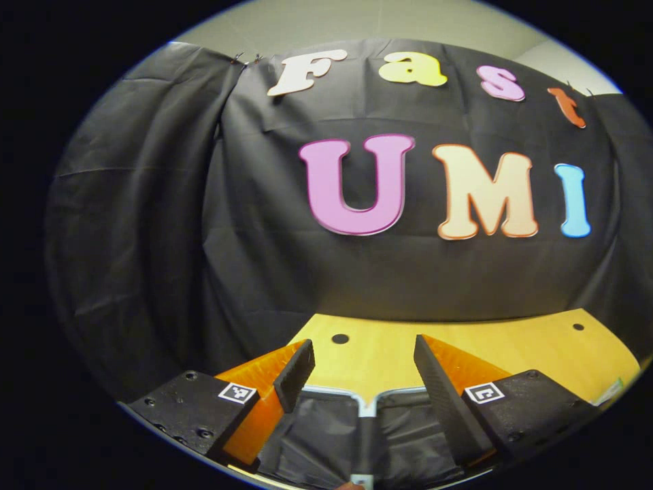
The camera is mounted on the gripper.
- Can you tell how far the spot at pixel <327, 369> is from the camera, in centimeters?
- 44.9 cm
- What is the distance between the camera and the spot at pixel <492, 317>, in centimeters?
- 52.6 cm
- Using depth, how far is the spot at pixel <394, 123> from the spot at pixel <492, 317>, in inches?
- 30.0 in
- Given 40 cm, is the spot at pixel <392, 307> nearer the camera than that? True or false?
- False
